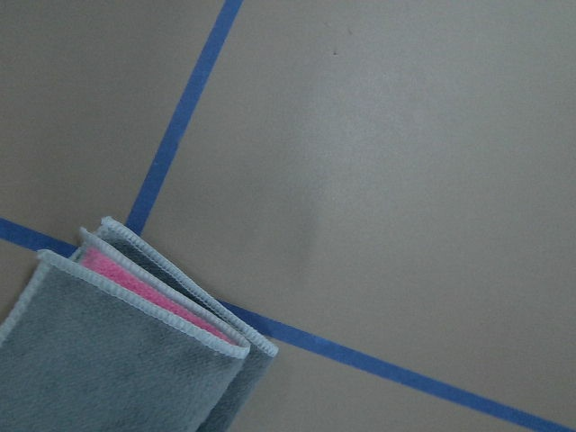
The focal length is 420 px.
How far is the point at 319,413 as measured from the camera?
252 mm

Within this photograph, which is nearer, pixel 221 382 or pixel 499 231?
pixel 221 382

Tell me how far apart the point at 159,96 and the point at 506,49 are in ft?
0.87

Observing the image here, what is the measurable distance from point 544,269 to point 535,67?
15.9 centimetres

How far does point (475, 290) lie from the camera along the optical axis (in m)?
0.29

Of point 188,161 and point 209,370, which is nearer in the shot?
point 209,370

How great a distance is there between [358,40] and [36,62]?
0.20m

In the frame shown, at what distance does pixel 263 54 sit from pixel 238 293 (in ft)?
0.51

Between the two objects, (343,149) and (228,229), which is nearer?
(228,229)

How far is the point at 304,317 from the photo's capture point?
258 millimetres

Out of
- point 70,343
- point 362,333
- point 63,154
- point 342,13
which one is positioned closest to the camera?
point 70,343

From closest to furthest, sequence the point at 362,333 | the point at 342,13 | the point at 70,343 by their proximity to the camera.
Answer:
the point at 70,343, the point at 362,333, the point at 342,13

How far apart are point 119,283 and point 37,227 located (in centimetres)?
5.4

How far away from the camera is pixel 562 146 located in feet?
1.07

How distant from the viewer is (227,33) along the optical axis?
0.27m

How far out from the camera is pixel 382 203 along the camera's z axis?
281 millimetres

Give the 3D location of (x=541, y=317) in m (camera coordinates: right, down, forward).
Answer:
(0.182, 0.071, 0.299)

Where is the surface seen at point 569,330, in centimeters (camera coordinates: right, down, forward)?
(20.5, 8.3, 30.4)

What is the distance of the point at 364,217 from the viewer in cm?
27.6

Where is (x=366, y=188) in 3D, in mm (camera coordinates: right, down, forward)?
(53, -20, 280)

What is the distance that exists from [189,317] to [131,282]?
1.46 inches

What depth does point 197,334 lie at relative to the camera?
0.23 meters

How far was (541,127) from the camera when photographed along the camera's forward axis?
0.32m
